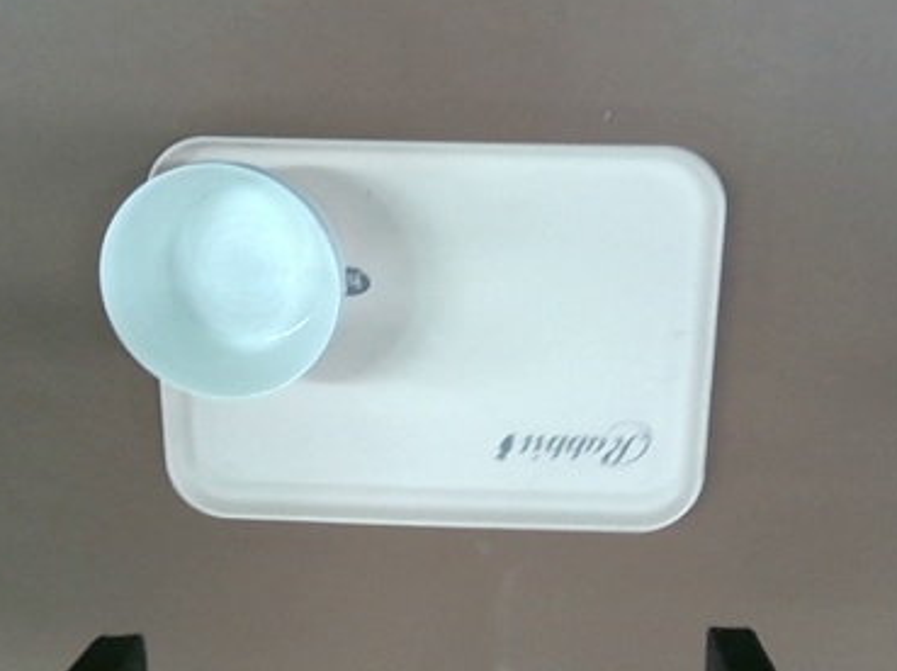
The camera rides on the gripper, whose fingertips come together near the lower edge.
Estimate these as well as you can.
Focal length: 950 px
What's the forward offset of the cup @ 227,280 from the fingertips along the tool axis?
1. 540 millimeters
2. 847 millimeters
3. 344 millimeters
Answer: 3. 344 millimeters
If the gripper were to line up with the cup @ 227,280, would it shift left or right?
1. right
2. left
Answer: 2. left
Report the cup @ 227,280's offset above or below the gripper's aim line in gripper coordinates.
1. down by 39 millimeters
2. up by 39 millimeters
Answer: 2. up by 39 millimeters
